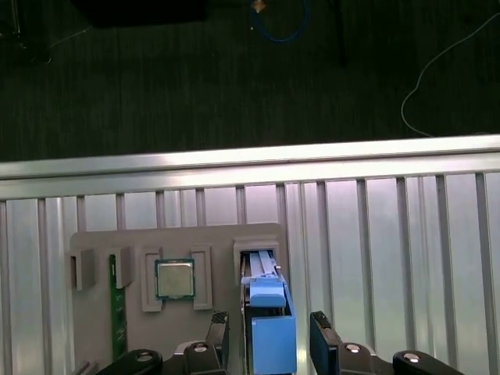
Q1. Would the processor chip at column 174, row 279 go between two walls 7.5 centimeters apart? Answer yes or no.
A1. yes

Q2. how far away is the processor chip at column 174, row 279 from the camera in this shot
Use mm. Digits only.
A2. 281

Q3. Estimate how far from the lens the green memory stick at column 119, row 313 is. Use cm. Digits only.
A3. 27.8

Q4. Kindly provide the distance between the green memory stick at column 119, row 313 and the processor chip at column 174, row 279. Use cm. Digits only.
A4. 5.9

